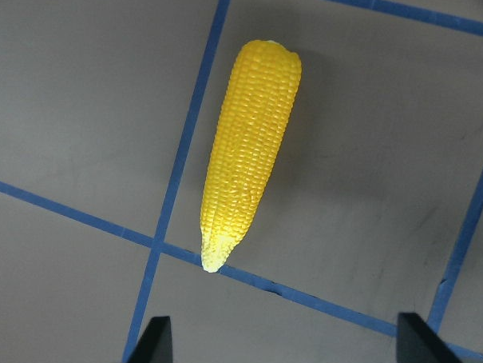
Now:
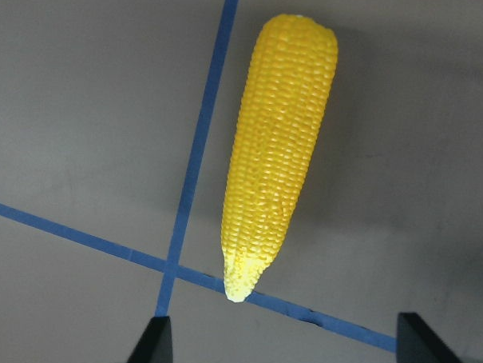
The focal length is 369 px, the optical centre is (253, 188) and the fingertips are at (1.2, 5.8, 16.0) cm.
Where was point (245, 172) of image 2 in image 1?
[221, 165]
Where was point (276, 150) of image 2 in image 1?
[247, 149]
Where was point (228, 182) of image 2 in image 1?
[208, 173]
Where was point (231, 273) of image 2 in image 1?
[207, 248]
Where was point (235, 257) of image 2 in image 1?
[211, 235]
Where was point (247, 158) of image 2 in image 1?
[224, 154]
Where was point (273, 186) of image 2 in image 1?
[243, 178]
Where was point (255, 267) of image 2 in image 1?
[227, 243]
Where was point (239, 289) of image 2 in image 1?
[213, 261]
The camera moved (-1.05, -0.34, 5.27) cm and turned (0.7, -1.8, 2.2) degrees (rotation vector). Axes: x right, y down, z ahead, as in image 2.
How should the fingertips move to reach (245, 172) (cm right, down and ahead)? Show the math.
Same point in image 1: (221, 165)
Lens distortion: small
Corrected for the turn = (221, 165) rotated by (-0.7, 1.8, -2.2) degrees = (232, 171)
Parallax in x = 232 - 245 = -13 px
Pixels from centre = 232 - 253 = -21 px
Depth = (focal length * move right - pixels from centre * move ahead) / parallax = (369 * (-1.05) - (-21) * 5.27) / (-13) = (-387.45 - (-110.67)) / (-13) = -276.78 / (-13) = 21.3 cm
Right of the camera = (x - centre x) * depth / focal length = (245 - 253) * 21.3 / 369 = -0.5 cm
Down from the camera = (y - centre y) * depth / focal length = (172 - 188) * 21.3 / 369 = -0.9 cm
From the fingertips = (right, down, depth) - fingertips = (-0.5, -0.9, 21.3) - (1.2, 5.8, 16.0) = (-1.7, -6.7, 5.3) cm
Is that point where the fingertips would close? no
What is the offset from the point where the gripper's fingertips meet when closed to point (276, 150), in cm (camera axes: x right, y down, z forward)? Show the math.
Same point in image 1: (247, 149)
Lens distortion: small
Corrected for the turn = (247, 149) rotated by (-0.7, 1.8, -2.2) degrees = (257, 154)
Parallax in x = 257 - 276 = -19 px
Pixels from centre = 257 - 253 = 4 px
Depth = (focal length * move right - pixels from centre * move ahead) / parallax = (369 * (-1.05) - 4 * 5.27) / (-19) = (-387.45 - 21.08) / (-19) = -408.53 / (-19) = 21.5 cm
Right of the camera = (x - centre x) * depth / focal length = (276 - 253) * 21.5 / 369 = 1.3 cm
Down from the camera = (y - centre y) * depth / focal length = (150 - 188) * 21.5 / 369 = -2.2 cm
From the fingertips = (right, down, depth) - fingertips = (1.3, -2.2, 21.5) - (1.2, 5.8, 16.0) = (0.1, -8.0, 5.5) cm
Is that point where the fingertips would close? no
